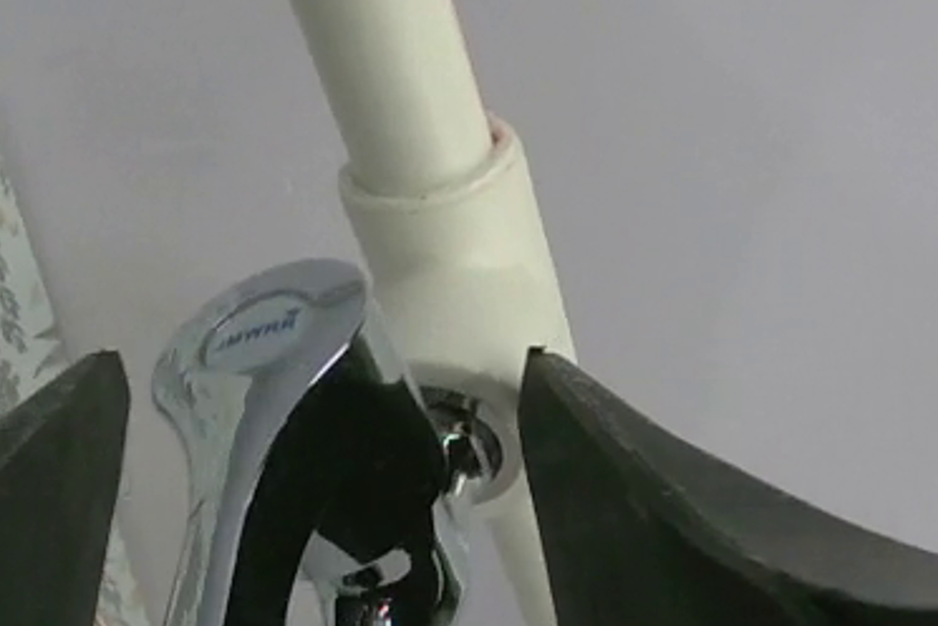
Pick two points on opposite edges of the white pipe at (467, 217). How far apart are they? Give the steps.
Real size: about 3.1 cm
Edges: (364, 251), (532, 197)
Size in the image = sqrt((532 - 364)^2 + (251 - 197)^2) = 176 px
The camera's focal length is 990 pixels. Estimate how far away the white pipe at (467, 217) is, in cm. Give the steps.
Depth = focal length * real size / size in the image = 990 * 3.1 / 176 = 17.4 cm
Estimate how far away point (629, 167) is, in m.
0.583
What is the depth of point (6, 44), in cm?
66.5
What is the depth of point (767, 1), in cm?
54.0
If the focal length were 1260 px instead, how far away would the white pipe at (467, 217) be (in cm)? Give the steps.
Depth = focal length * real size / size in the image = 1260 * 3.1 / 176 = 22.2 cm
